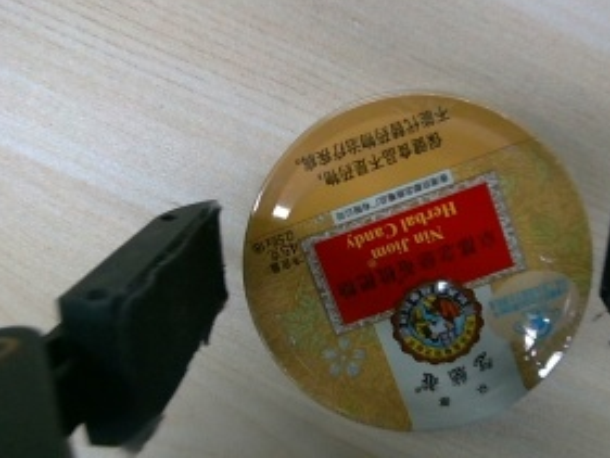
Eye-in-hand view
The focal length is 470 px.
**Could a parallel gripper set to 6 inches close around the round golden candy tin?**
yes

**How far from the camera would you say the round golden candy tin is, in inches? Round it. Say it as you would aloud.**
four inches

